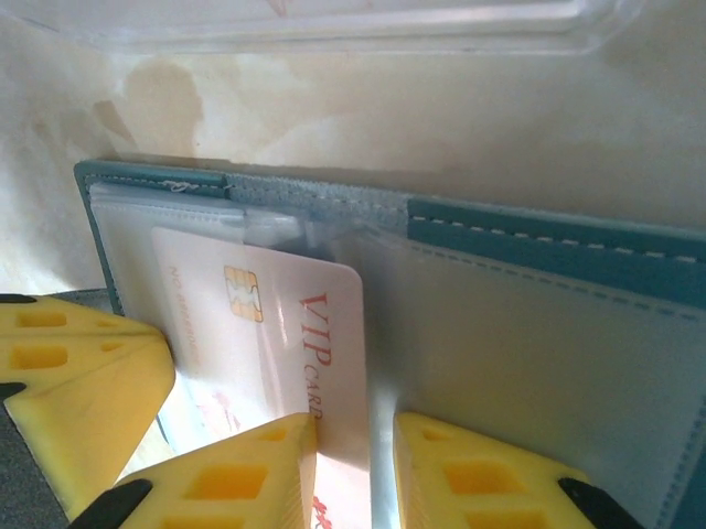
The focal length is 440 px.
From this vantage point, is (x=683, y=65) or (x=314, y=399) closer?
(x=683, y=65)

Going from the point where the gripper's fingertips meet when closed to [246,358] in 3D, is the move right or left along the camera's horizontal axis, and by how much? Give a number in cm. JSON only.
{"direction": "left", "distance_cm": 2.5}

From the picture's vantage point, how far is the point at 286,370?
0.092 metres

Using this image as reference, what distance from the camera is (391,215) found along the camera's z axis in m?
0.072

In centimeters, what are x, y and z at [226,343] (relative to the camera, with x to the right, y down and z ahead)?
(-2.9, 1.7, 10.1)

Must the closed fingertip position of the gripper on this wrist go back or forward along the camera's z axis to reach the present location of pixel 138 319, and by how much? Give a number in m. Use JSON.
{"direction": "forward", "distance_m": 0.029}

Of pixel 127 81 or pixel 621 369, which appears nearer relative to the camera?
pixel 621 369

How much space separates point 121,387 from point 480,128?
93mm

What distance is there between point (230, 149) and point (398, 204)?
0.128 feet

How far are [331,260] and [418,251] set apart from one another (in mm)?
17

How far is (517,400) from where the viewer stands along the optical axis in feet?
0.240

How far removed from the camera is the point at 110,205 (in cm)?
10.5

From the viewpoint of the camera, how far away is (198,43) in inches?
3.20

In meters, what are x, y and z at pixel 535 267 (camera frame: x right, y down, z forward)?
(0.027, 0.000, 0.063)

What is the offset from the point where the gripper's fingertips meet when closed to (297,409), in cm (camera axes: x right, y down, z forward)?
(-1.3, -0.4, 0.2)

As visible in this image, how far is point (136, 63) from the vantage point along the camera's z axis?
93mm

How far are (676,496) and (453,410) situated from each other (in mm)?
35

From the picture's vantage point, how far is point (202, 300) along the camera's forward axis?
9.9 centimetres

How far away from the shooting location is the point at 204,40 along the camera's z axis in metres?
0.080

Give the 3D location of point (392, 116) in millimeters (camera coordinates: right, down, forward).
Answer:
(6, -24, 67)

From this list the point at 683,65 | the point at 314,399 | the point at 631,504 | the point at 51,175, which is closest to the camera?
the point at 683,65

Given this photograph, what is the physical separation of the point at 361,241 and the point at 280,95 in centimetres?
3.0

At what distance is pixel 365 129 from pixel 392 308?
0.103 feet

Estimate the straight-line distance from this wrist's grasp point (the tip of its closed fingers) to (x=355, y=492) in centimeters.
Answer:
1.5

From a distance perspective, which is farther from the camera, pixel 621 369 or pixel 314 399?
pixel 314 399

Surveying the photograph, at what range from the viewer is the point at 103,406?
0.093 m

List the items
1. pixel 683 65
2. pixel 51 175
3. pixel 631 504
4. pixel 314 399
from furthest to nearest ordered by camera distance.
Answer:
pixel 51 175 > pixel 314 399 > pixel 631 504 > pixel 683 65
